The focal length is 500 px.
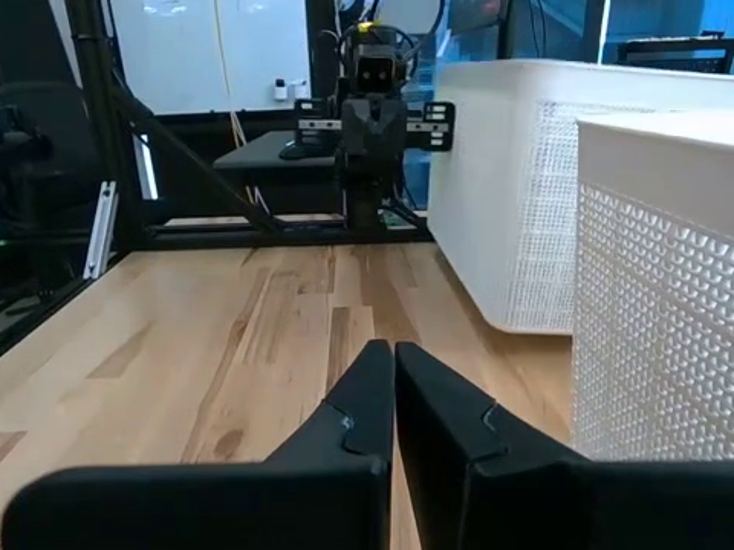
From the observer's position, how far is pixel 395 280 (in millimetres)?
636

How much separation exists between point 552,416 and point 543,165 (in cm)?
19.2

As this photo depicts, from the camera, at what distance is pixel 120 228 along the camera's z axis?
74.5 cm

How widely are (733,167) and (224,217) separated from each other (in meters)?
0.79

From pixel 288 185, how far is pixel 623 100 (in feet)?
2.98

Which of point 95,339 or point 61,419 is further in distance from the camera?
point 95,339

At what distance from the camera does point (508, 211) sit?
0.42m

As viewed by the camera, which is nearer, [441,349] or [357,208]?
[441,349]

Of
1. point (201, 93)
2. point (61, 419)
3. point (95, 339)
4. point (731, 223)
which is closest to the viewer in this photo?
point (731, 223)

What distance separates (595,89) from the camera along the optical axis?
1.214ft

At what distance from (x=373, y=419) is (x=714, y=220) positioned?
0.14 metres

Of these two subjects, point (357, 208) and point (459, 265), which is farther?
point (357, 208)

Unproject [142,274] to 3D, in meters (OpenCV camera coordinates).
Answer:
(-0.312, -0.001, 0.679)

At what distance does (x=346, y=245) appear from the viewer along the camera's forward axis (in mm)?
776

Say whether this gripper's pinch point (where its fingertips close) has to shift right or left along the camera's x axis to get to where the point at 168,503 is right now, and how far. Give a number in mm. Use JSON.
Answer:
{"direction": "left", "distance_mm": 21}

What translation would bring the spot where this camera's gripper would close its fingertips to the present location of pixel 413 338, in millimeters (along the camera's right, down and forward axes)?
(38, 43, 382)

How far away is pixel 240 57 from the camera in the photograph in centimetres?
328.2

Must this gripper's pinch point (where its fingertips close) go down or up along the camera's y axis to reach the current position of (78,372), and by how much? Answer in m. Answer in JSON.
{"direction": "down", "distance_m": 0.070}

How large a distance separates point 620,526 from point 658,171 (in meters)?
0.17

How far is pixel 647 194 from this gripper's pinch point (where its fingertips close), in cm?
12.8

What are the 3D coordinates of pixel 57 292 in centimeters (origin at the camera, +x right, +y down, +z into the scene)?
(-39.2, 2.2, 61.0)

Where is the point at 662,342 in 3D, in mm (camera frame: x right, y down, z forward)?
(107, 25, 182)

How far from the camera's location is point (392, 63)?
55.9 centimetres

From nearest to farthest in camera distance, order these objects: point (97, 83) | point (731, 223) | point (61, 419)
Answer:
point (731, 223), point (61, 419), point (97, 83)

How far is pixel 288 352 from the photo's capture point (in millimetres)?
470

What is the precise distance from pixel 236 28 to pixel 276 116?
0.61 meters

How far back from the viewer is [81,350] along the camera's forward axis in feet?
1.57
